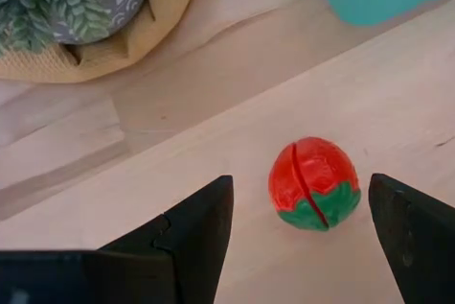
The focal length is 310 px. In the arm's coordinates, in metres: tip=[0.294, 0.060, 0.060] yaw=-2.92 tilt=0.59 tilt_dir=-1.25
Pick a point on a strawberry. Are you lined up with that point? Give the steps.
Strawberry: pixel (313, 182)
Going straight down, the gripper lands at: (293, 193)
Error right in the image ≈ 0.009 m
Error up in the image ≈ 0.005 m
Image right, in the arm's axes = (cos(yaw), sin(yaw)) = (cos(-2.92), sin(-2.92)) = (-0.976, -0.220)
Image up, in the arm's axes = (-sin(yaw), cos(yaw)) = (0.220, -0.976)
Move = error right × image right + error up × image up = 0.009 × (-0.976, -0.220) + 0.005 × (0.220, -0.976) = (-0.008, -0.007) m
New position = tip + move = (0.294, 0.060) + (-0.008, -0.007) = (0.286, 0.053) m
Distance to move = √((-0.008)² + (-0.007)²) = 0.011 m
Lined up (within 0.02 m)? 0.011 < 0.02, so yes
